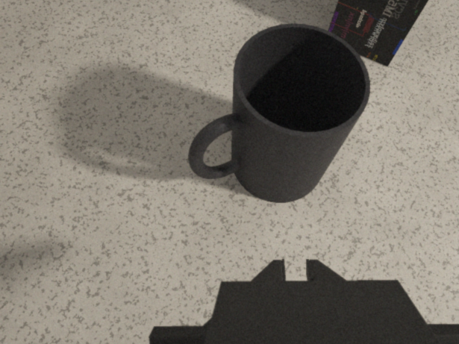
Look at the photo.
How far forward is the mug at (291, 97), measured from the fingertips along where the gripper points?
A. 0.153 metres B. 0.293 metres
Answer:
A.
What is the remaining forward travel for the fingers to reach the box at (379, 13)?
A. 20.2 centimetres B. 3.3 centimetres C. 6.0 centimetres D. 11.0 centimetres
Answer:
A.
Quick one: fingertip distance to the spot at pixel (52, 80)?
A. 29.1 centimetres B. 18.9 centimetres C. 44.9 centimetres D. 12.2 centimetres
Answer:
A.
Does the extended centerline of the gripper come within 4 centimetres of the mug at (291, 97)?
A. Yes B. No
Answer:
B.
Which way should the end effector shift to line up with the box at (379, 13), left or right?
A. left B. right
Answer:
B.
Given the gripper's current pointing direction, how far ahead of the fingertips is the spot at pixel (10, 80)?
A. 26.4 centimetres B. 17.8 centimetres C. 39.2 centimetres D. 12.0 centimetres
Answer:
B.
